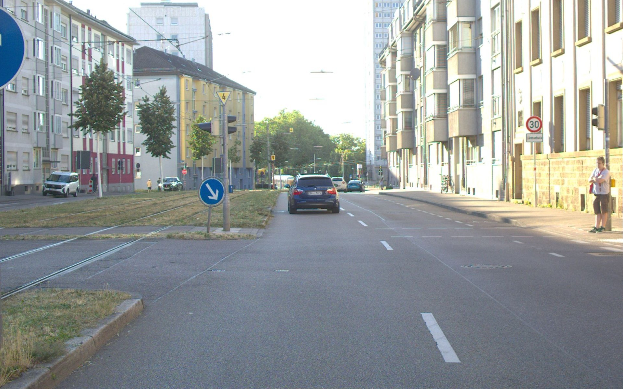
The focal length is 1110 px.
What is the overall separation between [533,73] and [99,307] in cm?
3430

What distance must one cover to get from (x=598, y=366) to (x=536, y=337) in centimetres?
149

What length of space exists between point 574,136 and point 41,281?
25.4 m

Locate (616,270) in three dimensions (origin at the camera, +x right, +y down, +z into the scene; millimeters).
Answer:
(4618, 1203, 16733)

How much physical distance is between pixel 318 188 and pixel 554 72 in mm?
9321

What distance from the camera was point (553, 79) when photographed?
39433mm

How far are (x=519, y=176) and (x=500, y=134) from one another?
15.0 feet

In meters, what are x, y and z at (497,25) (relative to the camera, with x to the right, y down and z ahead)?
(8.45, -7.39, 49.99)

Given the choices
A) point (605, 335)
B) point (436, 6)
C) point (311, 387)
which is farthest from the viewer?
point (436, 6)

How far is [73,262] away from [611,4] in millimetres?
20057

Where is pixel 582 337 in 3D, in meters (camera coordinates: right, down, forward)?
(2.54, 1.36, 10.34)

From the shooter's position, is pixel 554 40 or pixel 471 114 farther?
pixel 471 114

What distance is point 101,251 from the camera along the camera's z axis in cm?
2015

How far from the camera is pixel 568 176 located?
37.3 metres

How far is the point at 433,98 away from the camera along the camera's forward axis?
74.3 m

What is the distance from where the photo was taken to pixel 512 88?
152ft

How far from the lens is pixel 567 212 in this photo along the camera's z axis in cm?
3525

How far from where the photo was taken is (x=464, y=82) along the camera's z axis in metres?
55.5

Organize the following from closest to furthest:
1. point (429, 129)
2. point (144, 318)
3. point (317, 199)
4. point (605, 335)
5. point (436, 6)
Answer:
1. point (605, 335)
2. point (144, 318)
3. point (317, 199)
4. point (436, 6)
5. point (429, 129)

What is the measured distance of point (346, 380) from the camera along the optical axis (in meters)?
8.05

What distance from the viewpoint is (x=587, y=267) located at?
677 inches

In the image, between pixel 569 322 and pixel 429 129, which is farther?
pixel 429 129
